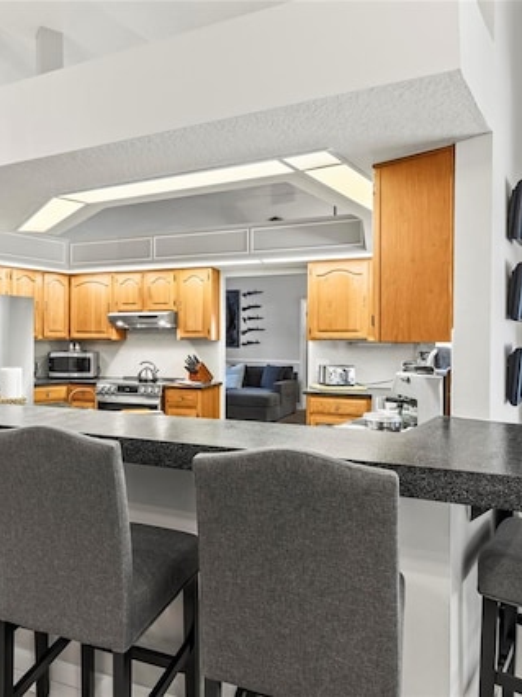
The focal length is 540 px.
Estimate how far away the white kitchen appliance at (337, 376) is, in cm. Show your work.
Edge pixels: (318, 375), (355, 375)
Physical span ≈ 35.4 cm
Span in the image = 355 - 318 = 37 px
Depth = focal length * physical span / span in the image = 540 * 35.4 / 37 = 516.6 cm
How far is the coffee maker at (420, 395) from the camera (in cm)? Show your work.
Edge pixels: (387, 396), (445, 396)
Physical span ≈ 27.9 cm
Span in the image = 445 - 387 = 58 px
Depth = focal length * physical span / span in the image = 540 * 27.9 / 58 = 259.8 cm
